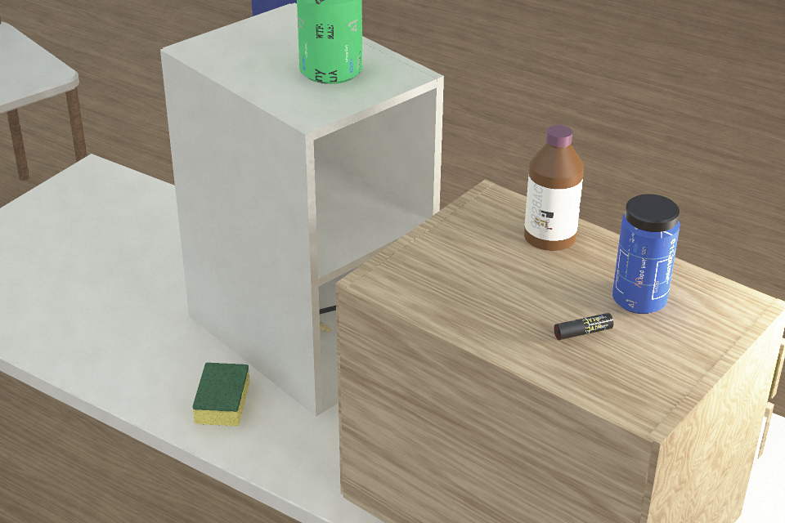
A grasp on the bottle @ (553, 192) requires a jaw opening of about 6 centimeters.
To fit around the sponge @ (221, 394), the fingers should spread 7 centimeters.
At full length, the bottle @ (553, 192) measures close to 16 centimeters.
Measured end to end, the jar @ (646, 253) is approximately 14 centimeters.
